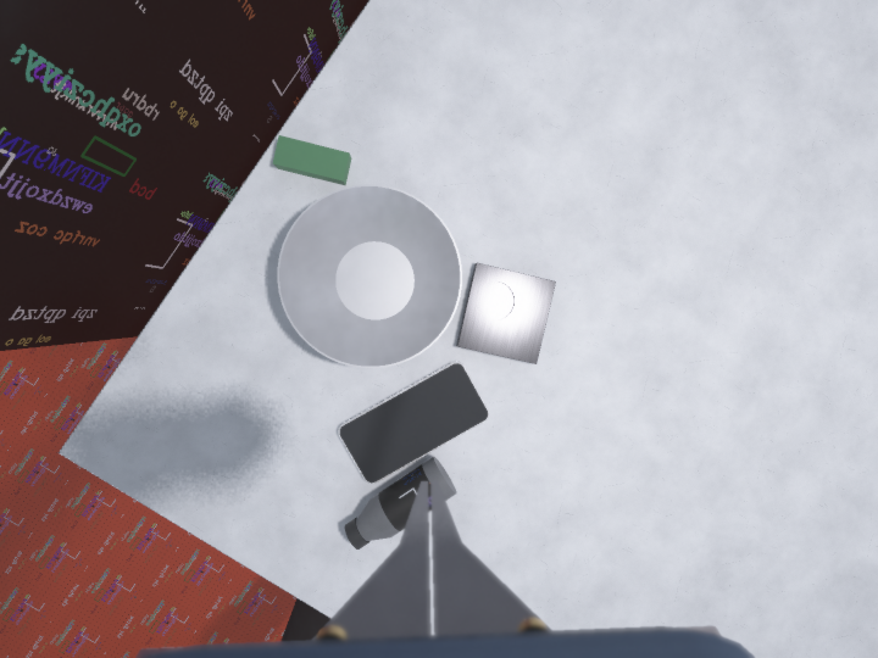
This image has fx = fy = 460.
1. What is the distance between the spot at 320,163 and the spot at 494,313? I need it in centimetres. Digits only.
25
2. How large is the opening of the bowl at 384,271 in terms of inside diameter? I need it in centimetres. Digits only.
18
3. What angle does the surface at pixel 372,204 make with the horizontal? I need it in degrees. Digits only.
54
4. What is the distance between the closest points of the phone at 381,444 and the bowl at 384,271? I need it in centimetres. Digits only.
6
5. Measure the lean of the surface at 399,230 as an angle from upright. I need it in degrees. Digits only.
38
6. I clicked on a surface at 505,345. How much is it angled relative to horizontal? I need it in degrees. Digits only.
0
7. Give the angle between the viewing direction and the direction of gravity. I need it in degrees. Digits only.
5
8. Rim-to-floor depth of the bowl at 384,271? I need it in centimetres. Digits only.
6
